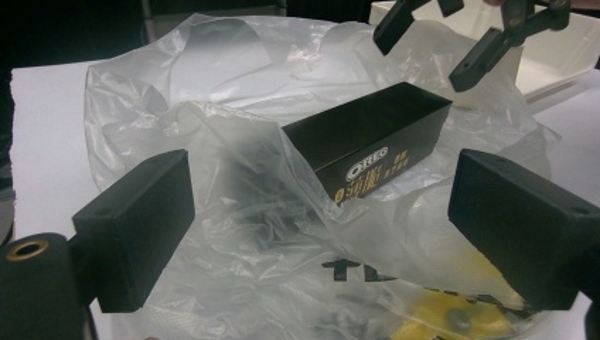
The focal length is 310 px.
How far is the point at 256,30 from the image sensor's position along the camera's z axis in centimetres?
22.0

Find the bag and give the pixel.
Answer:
(234, 106)

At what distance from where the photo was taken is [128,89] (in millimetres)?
161

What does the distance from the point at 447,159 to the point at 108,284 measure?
0.909 ft

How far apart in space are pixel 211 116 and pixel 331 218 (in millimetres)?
64

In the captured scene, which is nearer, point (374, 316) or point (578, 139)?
point (374, 316)

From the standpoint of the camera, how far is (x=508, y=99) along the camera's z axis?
0.26 metres

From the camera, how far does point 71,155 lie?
25.1 centimetres

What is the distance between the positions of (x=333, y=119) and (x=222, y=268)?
123mm

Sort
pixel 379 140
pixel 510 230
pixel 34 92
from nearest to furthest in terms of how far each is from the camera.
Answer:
pixel 510 230, pixel 379 140, pixel 34 92

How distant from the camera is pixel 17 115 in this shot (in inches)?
11.26

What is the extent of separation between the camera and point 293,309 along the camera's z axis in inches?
5.91

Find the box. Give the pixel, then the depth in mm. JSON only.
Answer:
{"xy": [368, 139], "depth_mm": 200}

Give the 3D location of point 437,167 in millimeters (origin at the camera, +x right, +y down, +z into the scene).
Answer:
(121, -2, 270)

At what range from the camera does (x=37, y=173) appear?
0.762 feet

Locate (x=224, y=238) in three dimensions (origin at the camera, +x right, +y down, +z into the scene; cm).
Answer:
(-3.5, 3.2, 14.2)

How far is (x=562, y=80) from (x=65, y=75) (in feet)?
2.05

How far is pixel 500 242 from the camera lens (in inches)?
3.11

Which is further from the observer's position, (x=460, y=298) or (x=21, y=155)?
(x=21, y=155)
